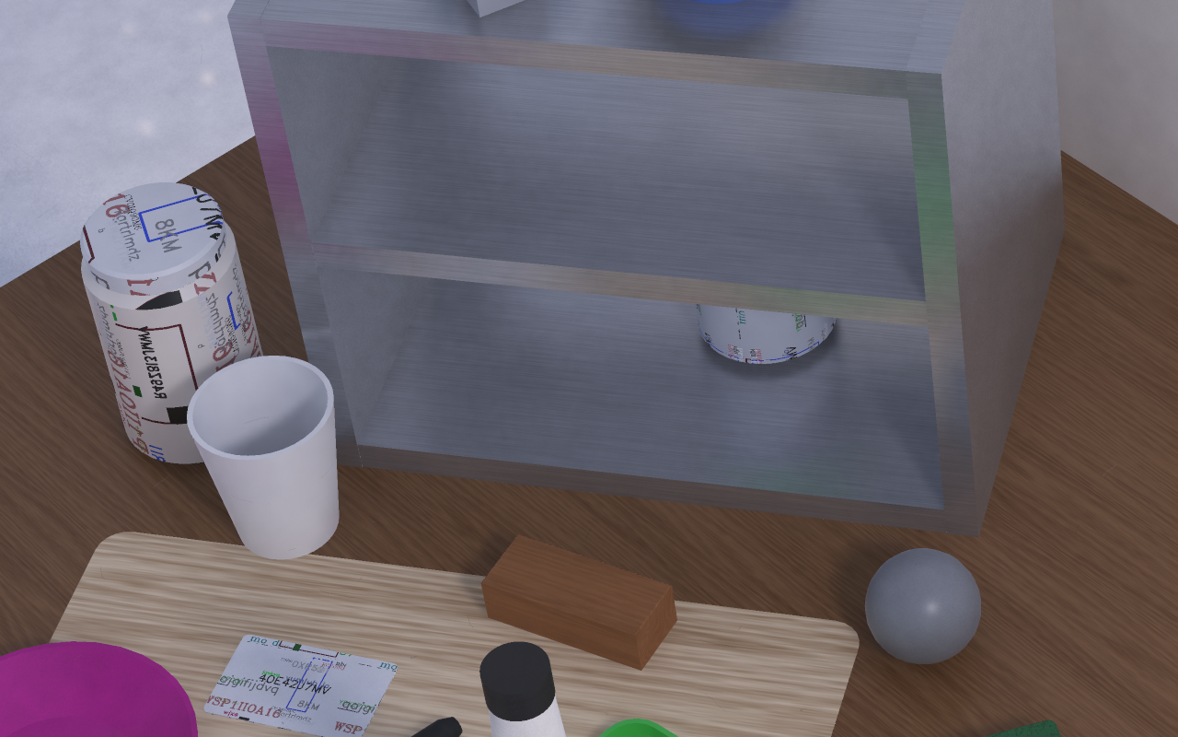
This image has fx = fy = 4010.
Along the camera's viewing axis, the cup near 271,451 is 2.10 m out.
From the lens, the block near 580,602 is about 1.99 m away.
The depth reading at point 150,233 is 2.07 m.
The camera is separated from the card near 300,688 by 2.01 m.
